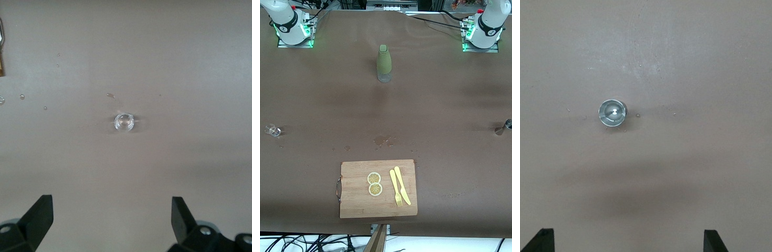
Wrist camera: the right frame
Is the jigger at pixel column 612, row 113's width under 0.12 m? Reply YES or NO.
YES.
